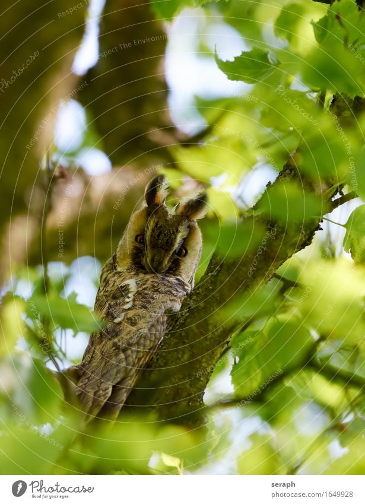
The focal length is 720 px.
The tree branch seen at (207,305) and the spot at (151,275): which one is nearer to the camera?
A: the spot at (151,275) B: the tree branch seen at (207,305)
B

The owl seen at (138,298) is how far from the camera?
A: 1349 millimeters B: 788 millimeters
B

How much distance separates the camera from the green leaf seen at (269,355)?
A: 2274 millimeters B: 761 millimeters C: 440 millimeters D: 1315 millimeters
B

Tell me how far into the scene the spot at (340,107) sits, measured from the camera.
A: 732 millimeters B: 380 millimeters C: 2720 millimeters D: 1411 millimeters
A

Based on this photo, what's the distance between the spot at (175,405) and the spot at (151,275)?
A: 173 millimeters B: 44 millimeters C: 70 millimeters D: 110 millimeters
A

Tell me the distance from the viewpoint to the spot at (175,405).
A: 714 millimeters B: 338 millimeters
A

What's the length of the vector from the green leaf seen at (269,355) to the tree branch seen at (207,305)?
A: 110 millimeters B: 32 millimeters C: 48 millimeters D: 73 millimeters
A

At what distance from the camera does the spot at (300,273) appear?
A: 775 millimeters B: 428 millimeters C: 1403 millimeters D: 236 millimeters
A

